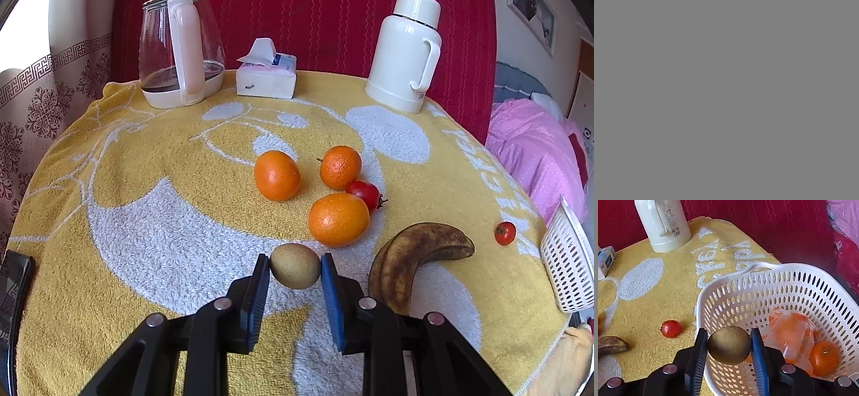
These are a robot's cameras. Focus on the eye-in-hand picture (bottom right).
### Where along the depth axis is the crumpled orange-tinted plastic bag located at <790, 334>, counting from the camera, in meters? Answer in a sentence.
That's 0.178 metres.

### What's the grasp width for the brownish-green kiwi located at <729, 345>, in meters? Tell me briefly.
Maybe 0.027 metres.

